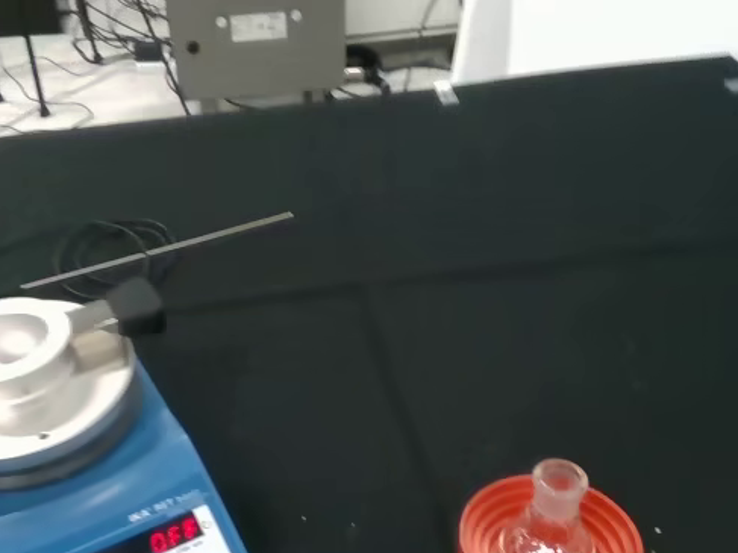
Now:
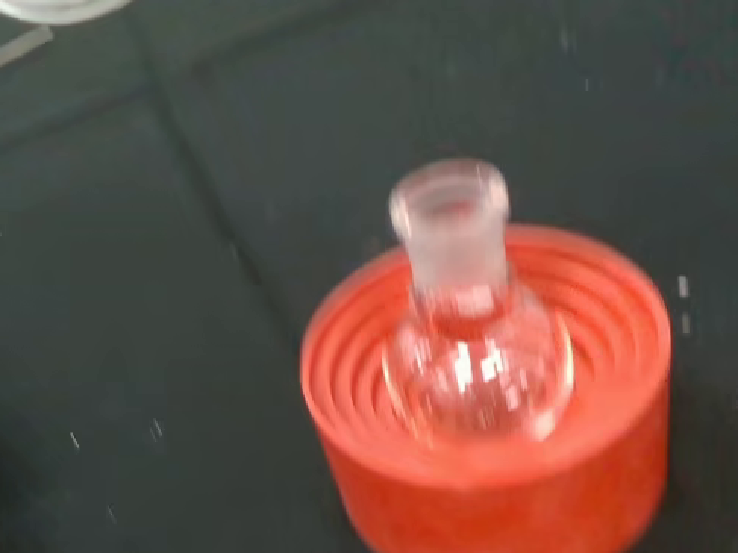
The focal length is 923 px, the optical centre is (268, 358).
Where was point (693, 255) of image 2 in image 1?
[669, 514]
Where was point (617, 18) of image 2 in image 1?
[666, 342]
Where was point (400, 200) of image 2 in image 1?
[536, 471]
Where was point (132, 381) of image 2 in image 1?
[339, 492]
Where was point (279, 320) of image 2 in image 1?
[430, 480]
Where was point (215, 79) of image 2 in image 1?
[404, 297]
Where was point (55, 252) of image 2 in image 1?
[293, 391]
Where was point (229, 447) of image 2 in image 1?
[394, 548]
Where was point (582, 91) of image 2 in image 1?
[633, 387]
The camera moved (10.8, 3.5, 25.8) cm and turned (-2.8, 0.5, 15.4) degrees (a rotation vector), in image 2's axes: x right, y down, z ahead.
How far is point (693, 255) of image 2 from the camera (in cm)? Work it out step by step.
Same point in image 1: (669, 514)
Lens distortion: small
With the camera's turn undone = (669, 514) rotated by (2.8, -0.5, -15.4) degrees = (679, 358)
Disparity in y = 358 - 255 = 103 px
Pixels from centre = 358 - 358 = 0 px
Depth = (focal length × move down - pixels from centre × move ahead) / disparity = (923 × 3.5 - 0 × 25.8) / 103 = (3230.5 - 0) / 103 = 3230.5 / 103 = 31.4 cm
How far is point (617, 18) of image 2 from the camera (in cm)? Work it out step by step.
Same point in image 1: (666, 342)
Lens distortion: small
With the camera's turn undone = (666, 342) rotated by (2.8, -0.5, -15.4) degrees = (634, 193)
Disparity in y = 193 - 18 = 175 px
Pixels from centre = 193 - 358 = -165 px
Depth = (focal length × move down - pixels from centre × move ahead) / disparity = (923 × 3.5 - (-165) × 25.8) / 175 = (3230.5 - (-4257)) / 175 = 7487.5 / 175 = 42.8 cm
